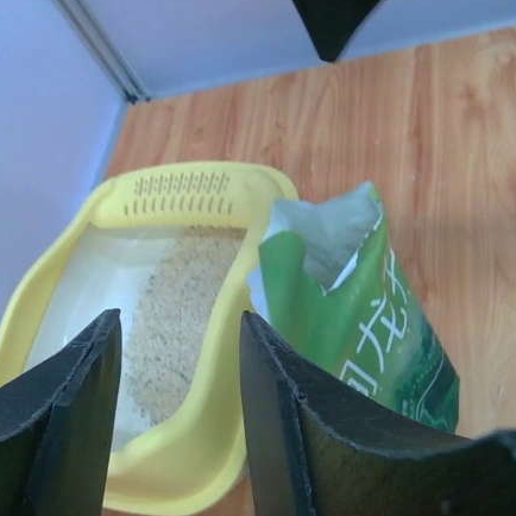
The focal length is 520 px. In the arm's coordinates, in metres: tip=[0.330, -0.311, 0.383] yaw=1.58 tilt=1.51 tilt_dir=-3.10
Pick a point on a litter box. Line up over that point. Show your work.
Litter box: pixel (176, 465)
Spot straight below the gripper: (395, 514)
Gap right in the picture ≈ -0.128 m
Gap up in the picture ≈ 0.024 m
Picture right, in the arm's axes = (cos(yaw), sin(yaw)) = (cos(1.58), sin(1.58)) = (-0.009, 1.000)
Picture up, in the arm's axes = (-sin(yaw), cos(yaw)) = (-1.000, -0.009)
Move = gap right · picture right + gap up · picture up = -0.128 · (-0.009, 1.000) + 0.024 · (-1.000, -0.009) = (-0.023, -0.128) m
New position = tip + move = (0.330, -0.311) + (-0.023, -0.128) = (0.307, -0.439) m
Distance to move = √((-0.023)² + (-0.128)²) = 0.130 m
Lined up to begin with (within 0.02 m)? 0.130 ≥ 0.02, so no
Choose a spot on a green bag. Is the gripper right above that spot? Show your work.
Green bag: pixel (333, 299)
Spot straight below the gripper: (395, 514)
Gap right in the picture ≈ 0.021 m (measured in the arm's xy plane; from this camera angle, the point appears left of the landing spot)
Gap up in the picture ≈ 0.078 m
Picture right, in the arm's axes = (cos(yaw), sin(yaw)) = (cos(1.58), sin(1.58)) = (-0.009, 1.000)
Picture up, in the arm's axes = (-sin(yaw), cos(yaw)) = (-1.000, -0.009)
Move = gap right · picture right + gap up · picture up = 0.021 · (-0.009, 1.000) + 0.078 · (-1.000, -0.009) = (-0.078, 0.020) m
New position = tip + move = (0.330, -0.311) + (-0.078, 0.020) = (0.252, -0.291) m
Distance to move = √((-0.078)² + 0.020²) = 0.081 m
Lined up (within 0.02 m)? 0.081 ≥ 0.02, so no
